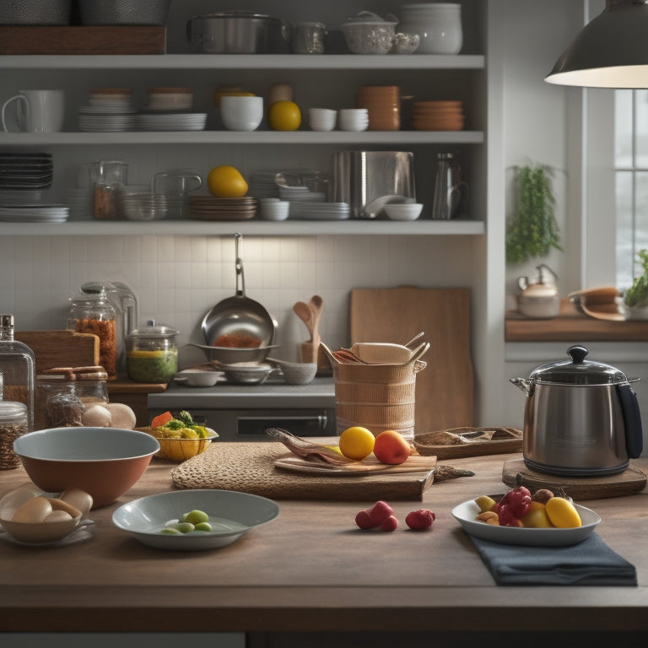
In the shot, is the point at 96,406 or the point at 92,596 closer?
the point at 92,596

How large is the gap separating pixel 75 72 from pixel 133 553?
3.02m

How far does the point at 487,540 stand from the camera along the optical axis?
162cm

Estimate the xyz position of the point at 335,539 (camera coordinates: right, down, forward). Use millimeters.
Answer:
(20, 376, 1649)

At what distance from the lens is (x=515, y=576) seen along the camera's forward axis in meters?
1.44

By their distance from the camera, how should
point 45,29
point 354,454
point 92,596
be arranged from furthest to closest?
point 45,29
point 354,454
point 92,596

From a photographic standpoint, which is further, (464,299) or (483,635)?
(464,299)

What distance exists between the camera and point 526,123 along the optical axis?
3.88m

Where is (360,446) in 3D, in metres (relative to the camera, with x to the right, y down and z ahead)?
(0.08, 0.26, 2.02)

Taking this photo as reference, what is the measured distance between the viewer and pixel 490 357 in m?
3.86

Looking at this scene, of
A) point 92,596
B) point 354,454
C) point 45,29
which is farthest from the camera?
point 45,29

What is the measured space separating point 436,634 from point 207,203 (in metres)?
2.62

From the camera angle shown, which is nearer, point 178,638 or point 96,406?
point 178,638

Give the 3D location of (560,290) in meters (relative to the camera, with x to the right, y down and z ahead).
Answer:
(1.00, -0.14, 4.00)

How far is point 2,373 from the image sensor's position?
225cm

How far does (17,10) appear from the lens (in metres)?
3.71

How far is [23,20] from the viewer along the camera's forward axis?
372 centimetres

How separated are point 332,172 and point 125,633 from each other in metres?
2.92

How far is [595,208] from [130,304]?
204 centimetres

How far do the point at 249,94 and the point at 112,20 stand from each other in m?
0.61

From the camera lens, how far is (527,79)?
12.6ft

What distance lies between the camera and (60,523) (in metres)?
1.57

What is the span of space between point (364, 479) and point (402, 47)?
2356mm
